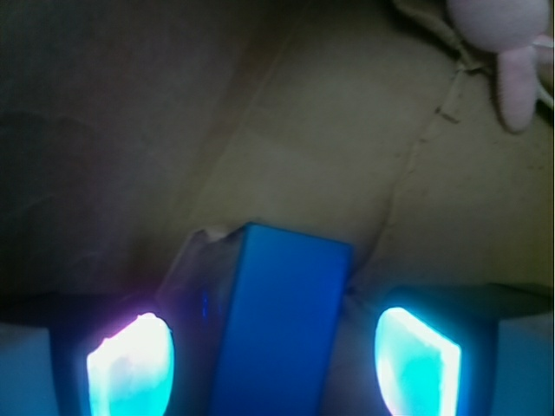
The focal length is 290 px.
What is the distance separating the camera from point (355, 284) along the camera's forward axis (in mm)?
108

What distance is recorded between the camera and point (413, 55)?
0.369ft

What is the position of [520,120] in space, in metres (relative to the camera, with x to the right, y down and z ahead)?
(0.100, -0.036, 0.101)

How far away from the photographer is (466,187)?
0.10 m

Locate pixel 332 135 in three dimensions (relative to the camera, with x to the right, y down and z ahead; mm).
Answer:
(27, -30, 113)

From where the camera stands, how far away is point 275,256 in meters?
0.08

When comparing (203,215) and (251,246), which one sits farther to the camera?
(203,215)

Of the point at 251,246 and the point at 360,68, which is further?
the point at 360,68

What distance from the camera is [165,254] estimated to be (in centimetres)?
10.4

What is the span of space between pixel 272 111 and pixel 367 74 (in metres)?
0.04

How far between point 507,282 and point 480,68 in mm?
86

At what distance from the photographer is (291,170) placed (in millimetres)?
113

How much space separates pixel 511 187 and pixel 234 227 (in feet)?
0.35

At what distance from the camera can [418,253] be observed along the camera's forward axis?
10.6 centimetres

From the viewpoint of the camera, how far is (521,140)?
0.10 m

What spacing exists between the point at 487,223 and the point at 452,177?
2.2cm

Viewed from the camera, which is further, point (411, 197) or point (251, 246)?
point (411, 197)

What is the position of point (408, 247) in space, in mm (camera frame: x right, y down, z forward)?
(55, 13, 106)

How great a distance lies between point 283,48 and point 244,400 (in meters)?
0.12

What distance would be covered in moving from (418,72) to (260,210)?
8.5 centimetres

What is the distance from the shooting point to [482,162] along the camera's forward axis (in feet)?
0.34
